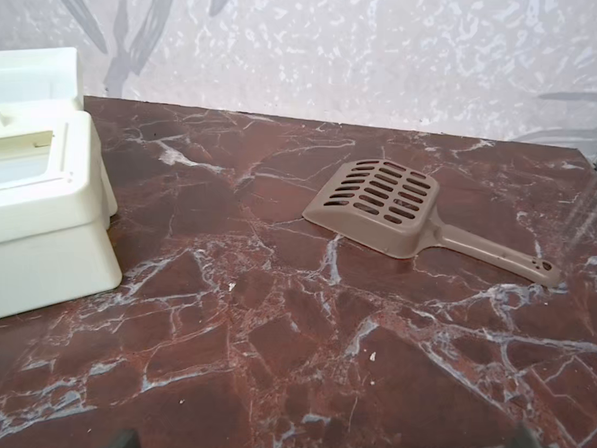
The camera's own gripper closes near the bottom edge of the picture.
How big is the gap between the gripper tips and the brown scoop at pixel (374, 203) in cm?
21.3 cm
